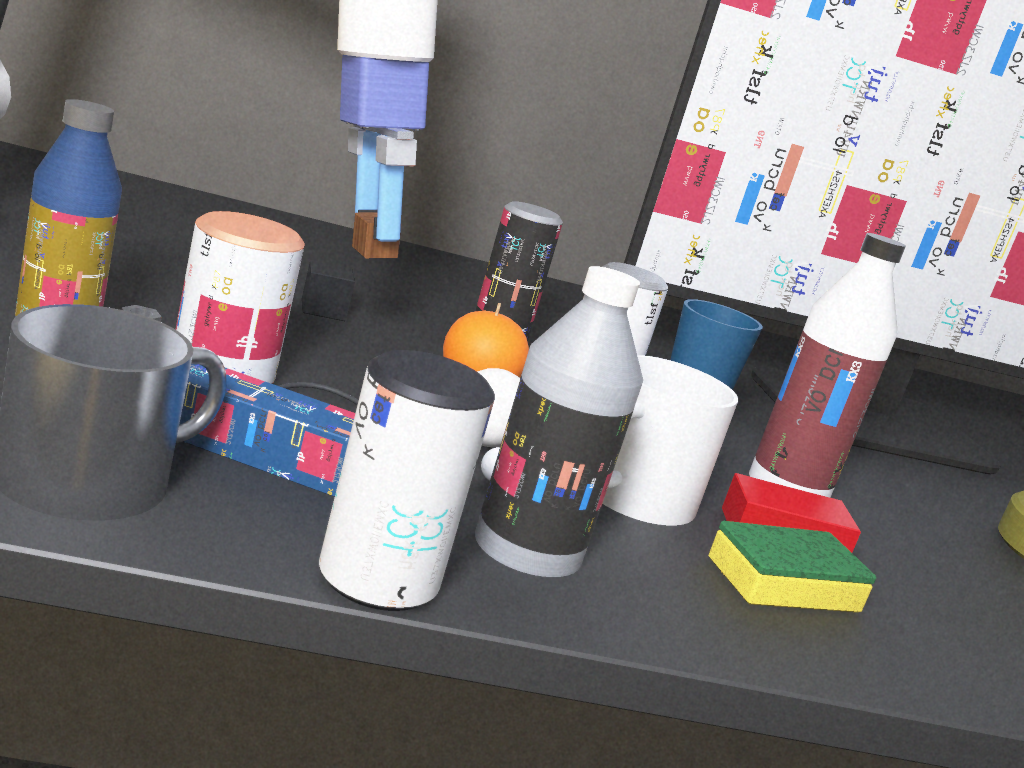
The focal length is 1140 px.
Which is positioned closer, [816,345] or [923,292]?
[816,345]

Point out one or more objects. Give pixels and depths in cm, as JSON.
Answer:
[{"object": "bottle", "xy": [832, 375], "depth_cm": 85.1}]

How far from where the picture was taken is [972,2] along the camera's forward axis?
1003 mm

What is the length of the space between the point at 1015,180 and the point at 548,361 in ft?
2.164

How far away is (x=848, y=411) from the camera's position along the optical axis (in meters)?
0.860

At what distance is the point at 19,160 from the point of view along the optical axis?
3.906ft

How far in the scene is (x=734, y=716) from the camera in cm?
61.9

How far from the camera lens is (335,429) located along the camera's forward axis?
2.224 feet

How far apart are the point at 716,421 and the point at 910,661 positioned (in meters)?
0.191

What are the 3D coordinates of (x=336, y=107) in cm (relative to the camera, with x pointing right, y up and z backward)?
(-19.5, 30.7, -126.2)

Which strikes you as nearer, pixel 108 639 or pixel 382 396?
pixel 382 396

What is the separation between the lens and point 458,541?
0.674 meters

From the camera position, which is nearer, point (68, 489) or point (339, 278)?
point (68, 489)

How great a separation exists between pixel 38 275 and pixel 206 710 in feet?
3.093

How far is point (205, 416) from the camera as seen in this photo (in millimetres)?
662

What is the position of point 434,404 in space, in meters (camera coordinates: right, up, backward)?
(-0.037, -0.010, -0.540)

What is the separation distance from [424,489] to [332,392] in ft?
0.966

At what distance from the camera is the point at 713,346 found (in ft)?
2.976
